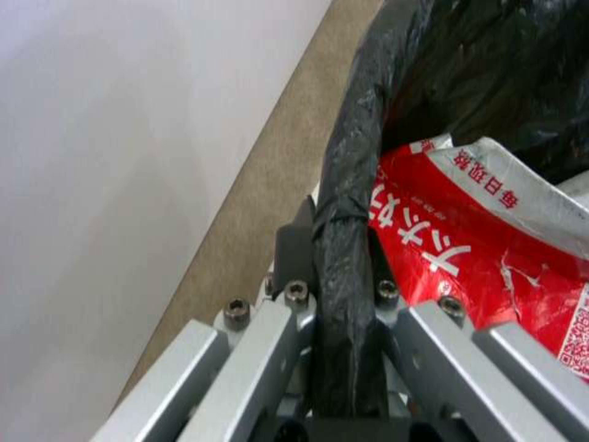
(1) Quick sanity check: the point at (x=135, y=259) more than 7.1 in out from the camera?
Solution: yes
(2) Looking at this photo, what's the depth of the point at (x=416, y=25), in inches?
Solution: 5.0 in
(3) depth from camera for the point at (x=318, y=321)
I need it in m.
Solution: 0.090 m
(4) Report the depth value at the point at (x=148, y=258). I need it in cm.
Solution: 40.7 cm
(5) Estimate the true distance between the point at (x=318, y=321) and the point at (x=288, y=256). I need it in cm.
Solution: 2.5 cm
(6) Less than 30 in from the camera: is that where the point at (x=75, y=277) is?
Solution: yes
